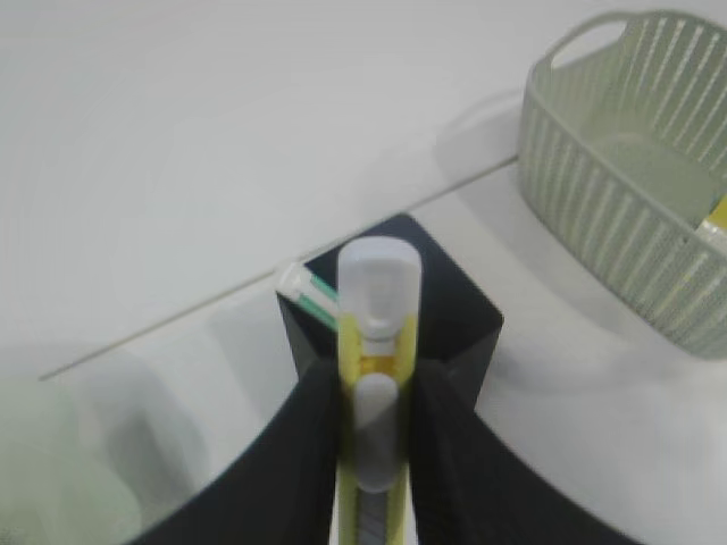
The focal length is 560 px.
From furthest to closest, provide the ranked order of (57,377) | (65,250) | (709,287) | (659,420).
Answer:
(65,250) → (57,377) → (659,420) → (709,287)

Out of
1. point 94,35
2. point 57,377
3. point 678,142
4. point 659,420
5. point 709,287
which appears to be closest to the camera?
point 709,287

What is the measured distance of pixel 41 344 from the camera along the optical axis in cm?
34.6

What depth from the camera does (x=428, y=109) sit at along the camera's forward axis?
0.46 metres

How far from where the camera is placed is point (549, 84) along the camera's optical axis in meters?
0.37

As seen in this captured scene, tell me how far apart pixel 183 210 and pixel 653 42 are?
1.153 ft

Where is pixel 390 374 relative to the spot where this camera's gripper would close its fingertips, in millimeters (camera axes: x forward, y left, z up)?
(-13, -3, 8)

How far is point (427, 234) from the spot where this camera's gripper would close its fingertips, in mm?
151

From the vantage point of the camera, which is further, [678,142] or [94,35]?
[94,35]

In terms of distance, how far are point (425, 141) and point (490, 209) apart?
8.2cm

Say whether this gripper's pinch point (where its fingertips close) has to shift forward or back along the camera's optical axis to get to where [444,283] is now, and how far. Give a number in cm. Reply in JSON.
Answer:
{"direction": "forward", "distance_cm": 12.7}

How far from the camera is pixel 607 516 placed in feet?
0.92

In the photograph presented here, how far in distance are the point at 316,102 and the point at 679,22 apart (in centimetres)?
27.0

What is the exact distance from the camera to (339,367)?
11.2cm

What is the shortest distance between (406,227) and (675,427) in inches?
7.38

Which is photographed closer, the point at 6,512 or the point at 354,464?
the point at 354,464

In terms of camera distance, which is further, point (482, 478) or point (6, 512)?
point (6, 512)

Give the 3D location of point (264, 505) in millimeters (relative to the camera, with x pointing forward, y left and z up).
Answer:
(69, 12, -31)

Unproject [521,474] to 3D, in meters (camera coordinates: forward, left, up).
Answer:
(0.077, -0.022, -0.030)

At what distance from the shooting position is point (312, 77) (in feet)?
1.61

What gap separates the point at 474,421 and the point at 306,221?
0.32 metres

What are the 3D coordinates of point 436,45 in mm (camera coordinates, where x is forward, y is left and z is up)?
(512, -66, 189)

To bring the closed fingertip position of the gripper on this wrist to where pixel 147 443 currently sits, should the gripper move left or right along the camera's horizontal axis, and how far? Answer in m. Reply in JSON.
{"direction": "left", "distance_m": 0.121}

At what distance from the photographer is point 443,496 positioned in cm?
7.6

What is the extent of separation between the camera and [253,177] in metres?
0.42

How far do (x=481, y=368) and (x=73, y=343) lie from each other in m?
0.25

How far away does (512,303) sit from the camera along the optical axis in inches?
13.93
